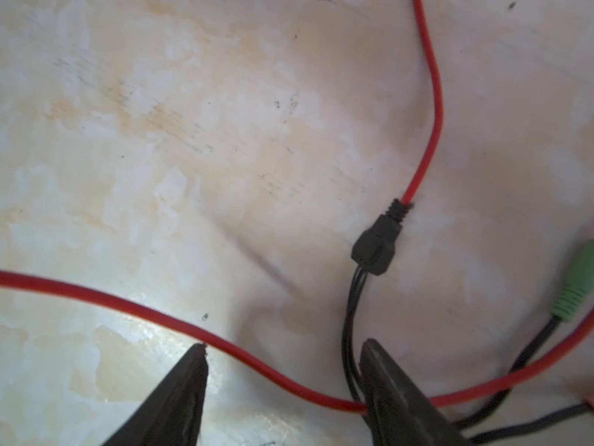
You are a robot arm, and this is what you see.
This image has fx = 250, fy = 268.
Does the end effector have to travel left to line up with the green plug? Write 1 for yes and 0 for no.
0
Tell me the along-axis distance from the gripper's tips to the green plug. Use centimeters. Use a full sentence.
The approach depth from the fingertips to the green plug is about 1.4 cm.
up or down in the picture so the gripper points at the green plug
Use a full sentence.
For the fingers to point right at the green plug, the wrist-cam view says move up.
